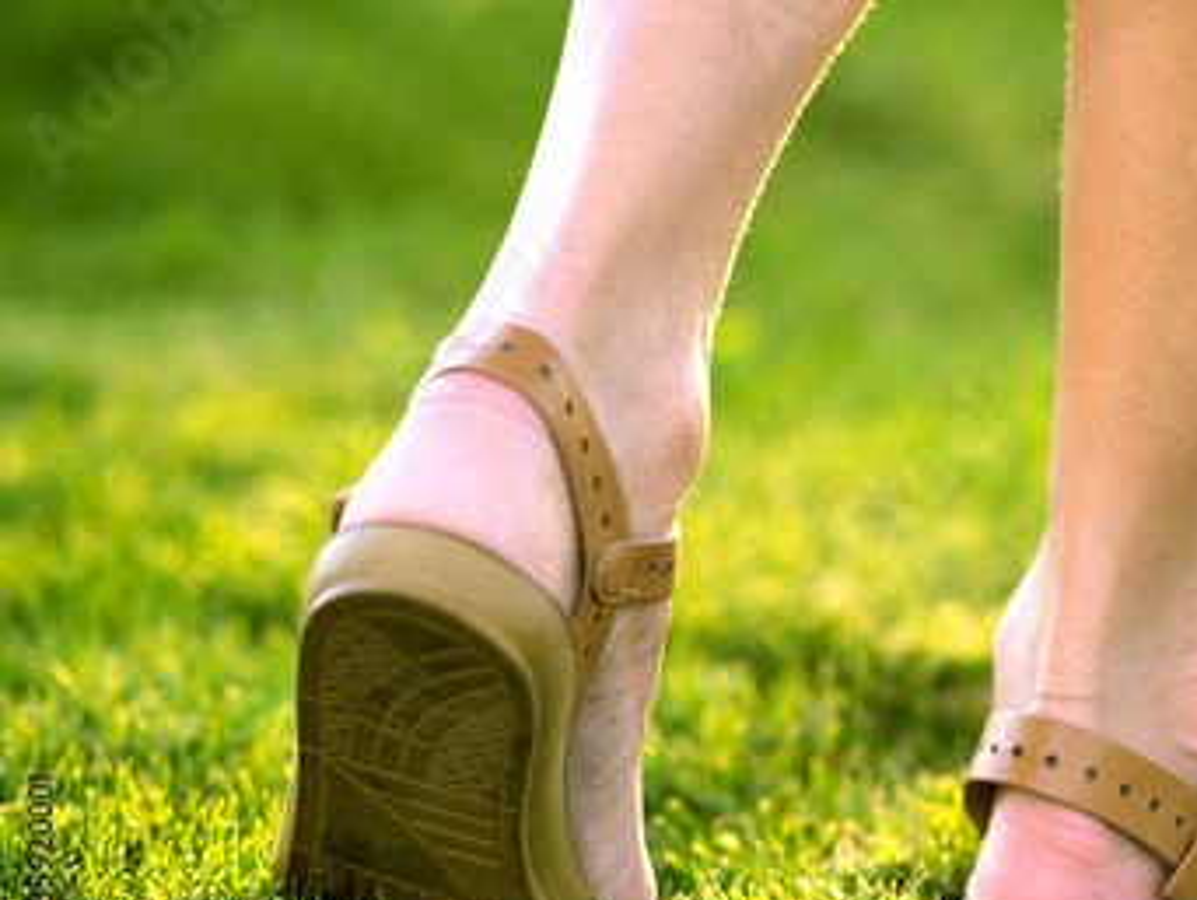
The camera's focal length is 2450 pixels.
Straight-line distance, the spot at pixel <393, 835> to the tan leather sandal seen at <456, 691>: 5cm.
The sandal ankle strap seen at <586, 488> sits 68cm from the camera.
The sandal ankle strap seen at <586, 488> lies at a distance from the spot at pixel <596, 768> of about 9cm.
